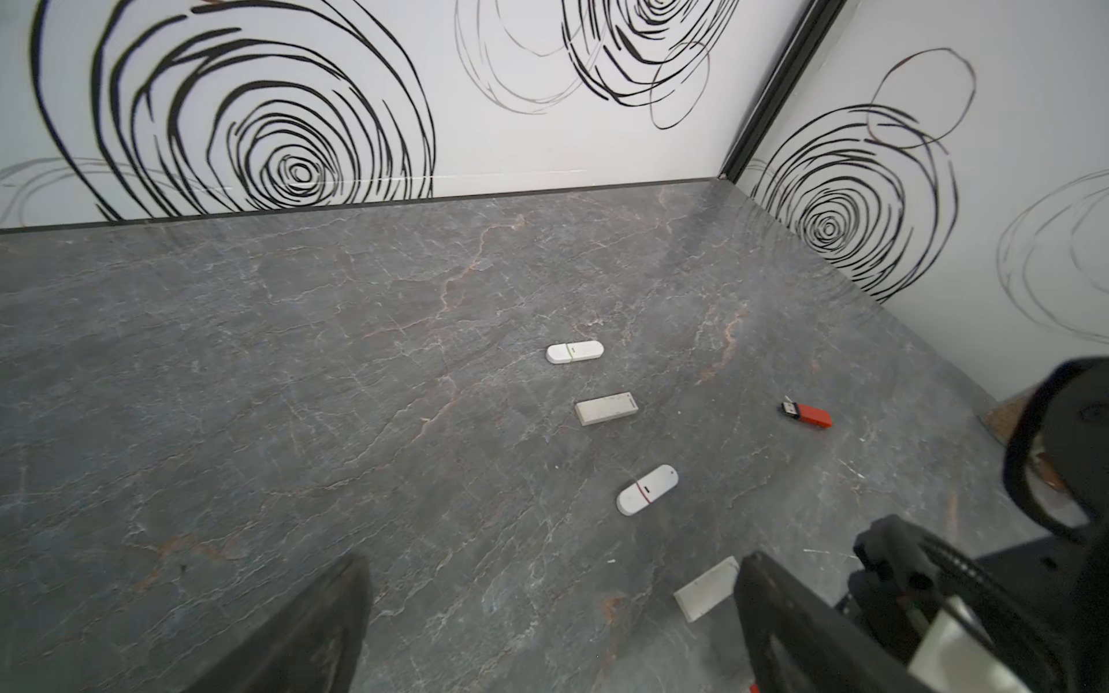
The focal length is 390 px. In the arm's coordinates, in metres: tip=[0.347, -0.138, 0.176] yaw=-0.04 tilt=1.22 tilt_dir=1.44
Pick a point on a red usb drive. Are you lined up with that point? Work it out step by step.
Red usb drive: at (810, 414)
Where the gripper would land if lowered straight down: (475, 657)
Error right in the image ≈ 0.317 m
Error up in the image ≈ 0.197 m
Image right, in the arm's axes = (cos(yaw), sin(yaw)) = (cos(-0.04), sin(-0.04)) = (0.999, -0.040)
Image up, in the arm's axes = (-sin(yaw), cos(yaw)) = (0.040, 0.999)
Move = error right × image right + error up × image up = 0.317 × (0.999, -0.040) + 0.197 × (0.040, 0.999) = (0.325, 0.184) m
Target = tip + move = (0.347, -0.138) + (0.325, 0.184) = (0.672, 0.046) m
Length of the move = √(0.325² + 0.184²) = 0.373 m
Lined up (within 0.02 m)? 0.373 ≥ 0.02, so no
